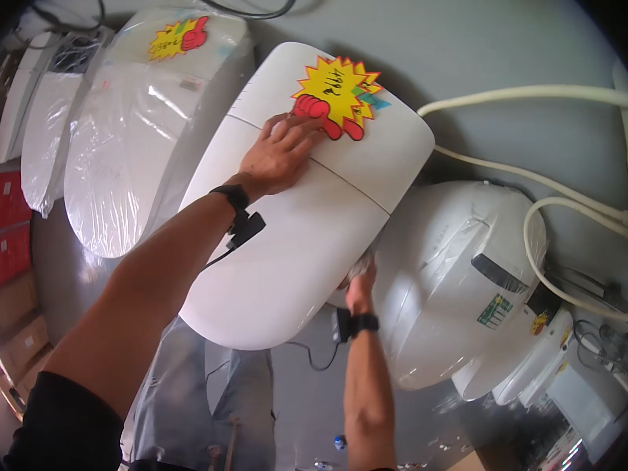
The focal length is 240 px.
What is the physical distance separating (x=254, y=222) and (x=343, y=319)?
0.247 m

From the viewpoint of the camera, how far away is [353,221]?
18.09 inches

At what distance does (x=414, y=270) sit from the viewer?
23.37 inches

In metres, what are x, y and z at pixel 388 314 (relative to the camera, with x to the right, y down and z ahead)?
(0.222, 0.228, 0.662)

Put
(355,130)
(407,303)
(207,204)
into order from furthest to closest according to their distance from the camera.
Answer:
1. (407,303)
2. (355,130)
3. (207,204)

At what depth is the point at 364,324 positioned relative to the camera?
434mm

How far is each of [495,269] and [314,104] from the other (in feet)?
1.764

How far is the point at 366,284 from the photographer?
0.494 metres

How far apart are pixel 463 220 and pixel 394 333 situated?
0.350 meters

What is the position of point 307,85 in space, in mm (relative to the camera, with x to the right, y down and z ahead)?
(-8, -272, 375)

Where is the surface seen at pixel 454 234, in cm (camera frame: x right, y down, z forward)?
(33.0, -0.9, 49.7)

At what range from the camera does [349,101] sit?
0.382 meters

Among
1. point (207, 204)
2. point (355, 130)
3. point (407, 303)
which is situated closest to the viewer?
point (207, 204)

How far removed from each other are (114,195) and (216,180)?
0.303 m

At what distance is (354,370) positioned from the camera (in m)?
0.383

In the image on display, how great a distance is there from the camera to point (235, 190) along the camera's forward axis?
0.327 m

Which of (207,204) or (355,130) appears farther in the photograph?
(355,130)

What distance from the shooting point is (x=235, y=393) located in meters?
0.555

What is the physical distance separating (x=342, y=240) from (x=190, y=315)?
1.293 feet

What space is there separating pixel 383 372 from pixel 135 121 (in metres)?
0.739

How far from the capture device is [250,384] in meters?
0.582

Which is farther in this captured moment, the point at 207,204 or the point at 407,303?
the point at 407,303
